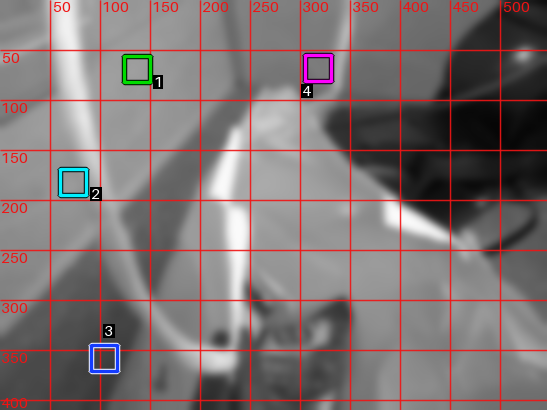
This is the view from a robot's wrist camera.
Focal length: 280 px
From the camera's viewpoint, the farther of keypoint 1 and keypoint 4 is keypoint 4.
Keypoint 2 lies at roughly 42.6cm from the camera.
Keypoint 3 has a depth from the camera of 33.4cm.
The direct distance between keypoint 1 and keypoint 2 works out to 23.1cm.
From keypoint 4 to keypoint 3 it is 70.6cm.
